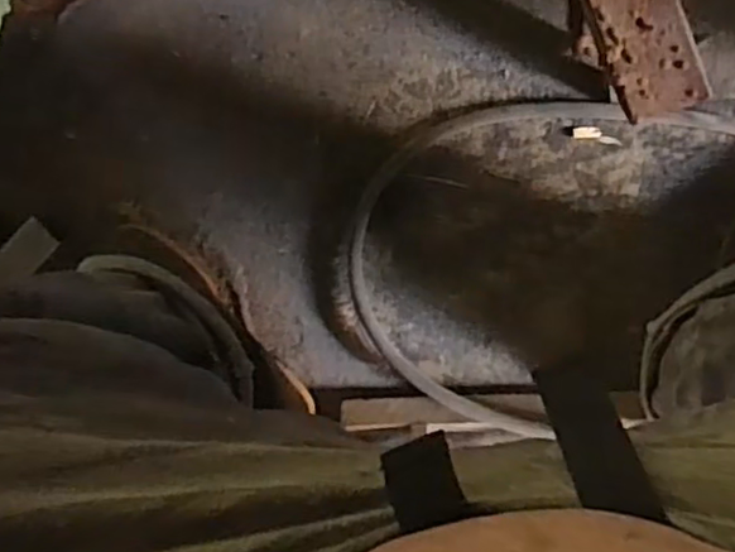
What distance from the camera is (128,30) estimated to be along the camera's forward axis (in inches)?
30.63

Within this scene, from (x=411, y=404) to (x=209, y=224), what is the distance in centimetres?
26.5

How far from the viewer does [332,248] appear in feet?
2.567

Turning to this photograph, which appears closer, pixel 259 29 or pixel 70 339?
pixel 70 339

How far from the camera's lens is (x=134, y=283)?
2.007 ft

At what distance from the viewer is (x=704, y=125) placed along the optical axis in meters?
0.701

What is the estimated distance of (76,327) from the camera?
43.8cm

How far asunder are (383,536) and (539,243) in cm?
44.5

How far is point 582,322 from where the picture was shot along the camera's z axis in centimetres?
75.1

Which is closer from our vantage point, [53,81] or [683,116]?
[683,116]

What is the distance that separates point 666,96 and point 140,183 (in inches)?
22.35

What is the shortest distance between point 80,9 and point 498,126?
419 millimetres

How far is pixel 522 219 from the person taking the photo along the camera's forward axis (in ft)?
2.475

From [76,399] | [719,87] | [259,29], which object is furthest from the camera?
[259,29]

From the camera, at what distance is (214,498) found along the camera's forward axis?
36.6 cm

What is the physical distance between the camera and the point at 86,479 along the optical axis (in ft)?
1.155

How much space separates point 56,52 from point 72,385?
49.4 centimetres

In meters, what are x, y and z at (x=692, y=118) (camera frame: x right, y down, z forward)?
(0.294, -0.143, 0.703)

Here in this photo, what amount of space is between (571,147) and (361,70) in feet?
0.695

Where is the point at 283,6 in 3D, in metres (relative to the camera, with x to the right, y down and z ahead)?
(-0.081, -0.261, 0.760)

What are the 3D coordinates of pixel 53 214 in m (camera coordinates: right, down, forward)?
(-0.305, -0.062, 0.795)

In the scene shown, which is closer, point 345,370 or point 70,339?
point 70,339

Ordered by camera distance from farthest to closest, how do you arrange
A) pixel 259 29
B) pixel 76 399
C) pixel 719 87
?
pixel 259 29, pixel 719 87, pixel 76 399
